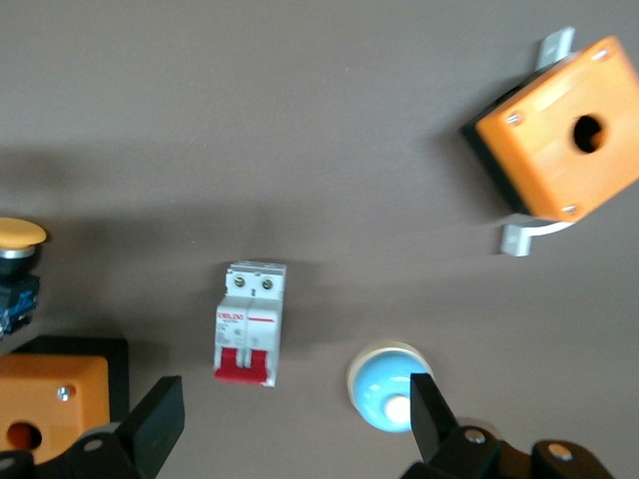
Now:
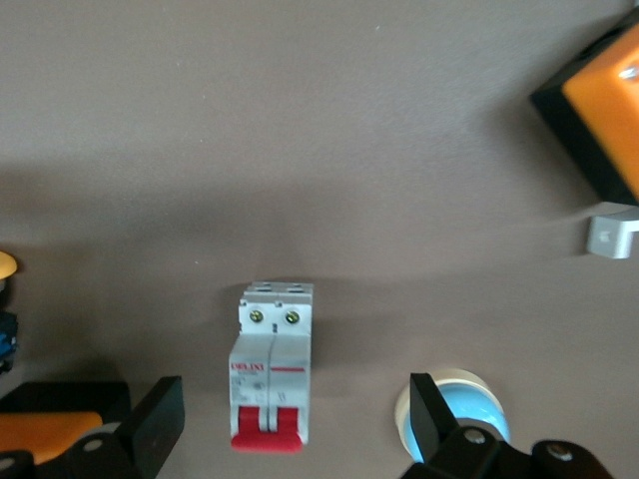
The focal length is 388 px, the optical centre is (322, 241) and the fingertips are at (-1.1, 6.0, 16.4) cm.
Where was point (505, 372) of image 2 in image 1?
[436, 345]
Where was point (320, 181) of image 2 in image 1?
[297, 183]
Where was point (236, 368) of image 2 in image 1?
[221, 317]
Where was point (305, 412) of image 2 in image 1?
[273, 356]
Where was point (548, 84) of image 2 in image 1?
[472, 121]
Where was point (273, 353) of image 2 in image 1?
[251, 308]
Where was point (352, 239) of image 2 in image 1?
[319, 230]
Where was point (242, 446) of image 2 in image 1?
[222, 377]
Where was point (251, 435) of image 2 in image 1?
[229, 369]
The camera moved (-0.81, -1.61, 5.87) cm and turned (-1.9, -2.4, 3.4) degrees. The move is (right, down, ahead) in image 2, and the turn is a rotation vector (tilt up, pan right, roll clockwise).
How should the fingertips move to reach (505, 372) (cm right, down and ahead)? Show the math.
Match in image 1: (436, 345)
Lens distortion: small
With the camera's turn undone = (436, 345) rotated by (1.9, 2.4, -3.4) degrees = (459, 325)
Shift in y = 325 - 372 = -47 px
Pixels from centre = 325 - 241 = 84 px
Depth = (focal length * move down - pixels from centre * move ahead) / shift = (388 * (-1.61) - 84 * 5.87) / (-47) = (-624.68 - 493.08) / (-47) = -1117.76 / (-47) = 23.8 cm
Right of the camera: about 11.4 cm
Down from the camera: about 8.2 cm
Offset = (right, down, depth) - fingertips = (11.4, 8.2, 23.8) - (-1.1, 6.0, 16.4) = (12.5, 2.2, 7.4) cm
Between the fingers? no
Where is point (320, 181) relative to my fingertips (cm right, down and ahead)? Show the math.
Match in image 1: (297, 183)
Lens distortion: small
With the camera's turn undone = (297, 183) rotated by (1.9, 2.4, -3.4) degrees = (309, 171)
Shift in x = 309 - 320 = -11 px
Pixels from centre = 309 - 322 = -13 px
Depth = (focal length * move right - pixels from centre * move ahead) / shift = (388 * (-0.81) - (-13) * 5.87) / (-11) = (-314.28 - (-76.31)) / (-11) = -237.97 / (-11) = 21.6 cm
Right of the camera = (x - centre x) * depth / focal length = (320 - 322) * 21.6 / 388 = -0.1 cm
Down from the camera = (y - centre y) * depth / focal length = (181 - 241) * 21.6 / 388 = -3.3 cm
Offset = (right, down, depth) - fingertips = (-0.1, -3.3, 21.6) - (-1.1, 6.0, 16.4) = (1.0, -9.3, 5.2) cm
Between the fingers? no
